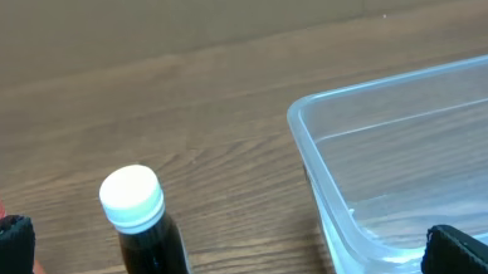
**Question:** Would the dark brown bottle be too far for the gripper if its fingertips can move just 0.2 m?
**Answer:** nope

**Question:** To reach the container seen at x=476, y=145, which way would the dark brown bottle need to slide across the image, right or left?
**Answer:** right

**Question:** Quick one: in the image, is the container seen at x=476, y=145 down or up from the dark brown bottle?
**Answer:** up

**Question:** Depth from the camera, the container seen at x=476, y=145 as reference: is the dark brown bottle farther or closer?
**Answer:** closer

